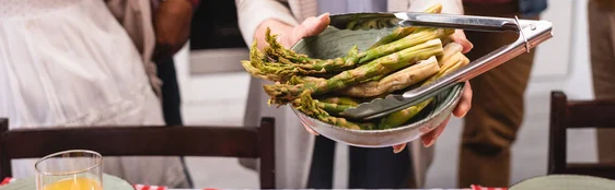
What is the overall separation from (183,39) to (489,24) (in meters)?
1.14

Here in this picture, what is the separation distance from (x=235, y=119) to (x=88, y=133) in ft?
2.02

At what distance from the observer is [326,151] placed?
77.6 inches

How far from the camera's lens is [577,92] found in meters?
1.95

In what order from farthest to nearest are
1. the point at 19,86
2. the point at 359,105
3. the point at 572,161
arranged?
1. the point at 572,161
2. the point at 19,86
3. the point at 359,105

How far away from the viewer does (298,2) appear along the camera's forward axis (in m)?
1.69

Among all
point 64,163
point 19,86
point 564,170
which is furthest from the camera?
point 19,86

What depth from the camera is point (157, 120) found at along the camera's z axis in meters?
1.93

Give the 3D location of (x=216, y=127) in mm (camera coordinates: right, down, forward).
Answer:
(-188, 67, 1376)

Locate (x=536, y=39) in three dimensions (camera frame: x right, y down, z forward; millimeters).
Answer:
(281, -68, 819)

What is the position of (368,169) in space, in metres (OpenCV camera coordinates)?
(0.18, 0.23, 2.02)

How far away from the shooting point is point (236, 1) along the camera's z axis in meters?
1.74

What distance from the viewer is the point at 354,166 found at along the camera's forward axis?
6.58ft

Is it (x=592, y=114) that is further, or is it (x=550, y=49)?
(x=550, y=49)

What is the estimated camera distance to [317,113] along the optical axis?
0.82 m

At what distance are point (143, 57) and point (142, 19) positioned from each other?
110 millimetres

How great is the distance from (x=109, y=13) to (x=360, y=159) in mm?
829

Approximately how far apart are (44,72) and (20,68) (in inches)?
2.3

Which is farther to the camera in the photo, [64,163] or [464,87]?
[64,163]

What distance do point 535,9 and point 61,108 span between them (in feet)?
4.27

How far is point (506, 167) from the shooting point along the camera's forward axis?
2.03 meters

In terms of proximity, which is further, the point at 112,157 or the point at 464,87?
the point at 112,157

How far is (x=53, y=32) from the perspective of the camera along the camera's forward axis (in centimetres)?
172
